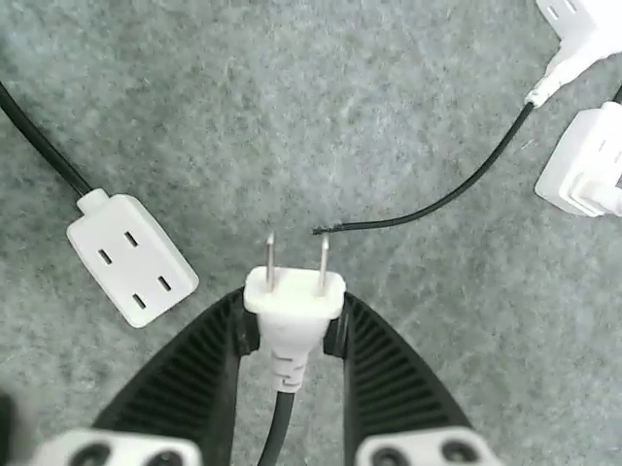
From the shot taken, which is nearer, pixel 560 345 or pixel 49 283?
pixel 49 283

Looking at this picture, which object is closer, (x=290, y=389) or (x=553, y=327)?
(x=290, y=389)

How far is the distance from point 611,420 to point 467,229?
0.585ft

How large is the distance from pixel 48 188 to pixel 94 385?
0.09m

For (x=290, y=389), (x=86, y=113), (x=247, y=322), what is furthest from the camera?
(x=86, y=113)

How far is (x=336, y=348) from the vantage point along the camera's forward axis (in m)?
0.12

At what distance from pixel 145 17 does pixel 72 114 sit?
0.05 meters

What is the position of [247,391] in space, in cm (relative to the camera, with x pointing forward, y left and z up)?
(21.2, 2.8, -7.6)

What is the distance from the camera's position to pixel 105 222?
0.611ft

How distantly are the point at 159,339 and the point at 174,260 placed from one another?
0.135 feet

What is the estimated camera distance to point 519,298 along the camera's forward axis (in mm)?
246

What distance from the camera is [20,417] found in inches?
7.71

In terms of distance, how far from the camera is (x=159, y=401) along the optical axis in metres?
0.09

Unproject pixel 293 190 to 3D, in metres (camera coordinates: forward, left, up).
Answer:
(0.216, 0.007, 0.020)

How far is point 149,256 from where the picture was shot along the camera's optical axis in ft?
0.63

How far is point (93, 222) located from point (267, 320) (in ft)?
0.34

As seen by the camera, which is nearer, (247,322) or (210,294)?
(247,322)

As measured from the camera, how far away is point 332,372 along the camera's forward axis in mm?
220

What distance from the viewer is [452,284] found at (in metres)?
0.23

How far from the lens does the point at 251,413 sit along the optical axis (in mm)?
214

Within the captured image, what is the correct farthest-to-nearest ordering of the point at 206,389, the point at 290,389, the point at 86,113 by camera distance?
the point at 86,113 > the point at 290,389 > the point at 206,389

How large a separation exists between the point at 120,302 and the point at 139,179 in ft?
0.18

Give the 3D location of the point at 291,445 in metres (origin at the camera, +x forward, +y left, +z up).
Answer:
(0.223, 0.008, -0.107)
